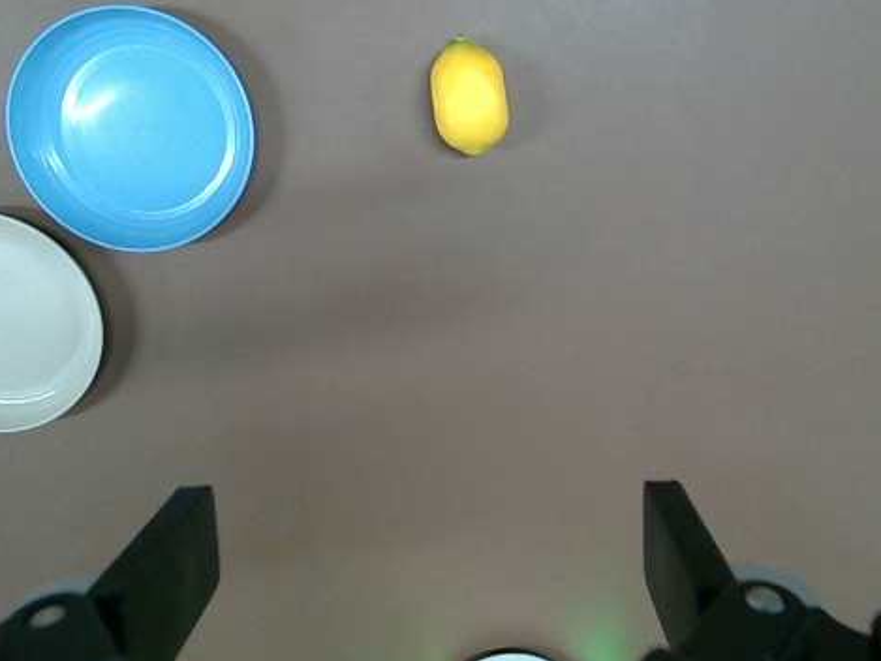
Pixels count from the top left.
Would the lemon fit inside a box that only just holds the blue plate located at column 130, row 122?
yes
To photograph it on a seamless paper sweep, which of the blue plate located at column 130, row 122 or the lemon would need the longer sheet?
the blue plate
